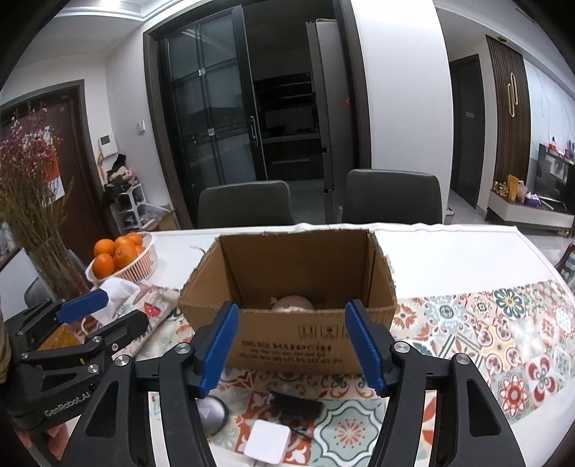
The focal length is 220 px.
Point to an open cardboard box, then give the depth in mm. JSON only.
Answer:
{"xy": [306, 341], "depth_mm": 216}

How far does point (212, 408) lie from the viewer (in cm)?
21.4

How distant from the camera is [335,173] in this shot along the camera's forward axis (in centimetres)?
156.2

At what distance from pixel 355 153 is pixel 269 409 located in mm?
1547

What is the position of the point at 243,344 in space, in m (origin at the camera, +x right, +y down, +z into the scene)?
(-0.056, 0.114, 0.239)

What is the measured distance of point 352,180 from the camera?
0.748 meters

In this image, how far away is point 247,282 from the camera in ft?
1.230

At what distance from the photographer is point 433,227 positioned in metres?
0.550

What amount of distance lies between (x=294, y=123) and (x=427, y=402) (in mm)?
3428

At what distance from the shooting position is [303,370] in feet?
0.870

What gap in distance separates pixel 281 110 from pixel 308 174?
108.7cm

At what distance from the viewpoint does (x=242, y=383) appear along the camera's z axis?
27.1 centimetres

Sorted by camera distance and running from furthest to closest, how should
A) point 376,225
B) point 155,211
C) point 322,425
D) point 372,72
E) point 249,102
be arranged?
point 155,211, point 249,102, point 372,72, point 376,225, point 322,425

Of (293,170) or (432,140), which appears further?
(293,170)

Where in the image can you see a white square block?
[267, 442]

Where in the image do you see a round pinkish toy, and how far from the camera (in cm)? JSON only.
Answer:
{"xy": [293, 304], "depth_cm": 34.6}

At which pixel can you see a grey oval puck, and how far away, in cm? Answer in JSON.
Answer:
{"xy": [212, 412], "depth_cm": 20.9}

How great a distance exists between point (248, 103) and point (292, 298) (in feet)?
4.567

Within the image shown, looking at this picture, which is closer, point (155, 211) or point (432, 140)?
point (432, 140)

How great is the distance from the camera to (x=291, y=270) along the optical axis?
1.142 ft

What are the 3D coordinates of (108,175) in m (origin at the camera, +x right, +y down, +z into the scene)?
(-1.622, -0.641, 1.395)
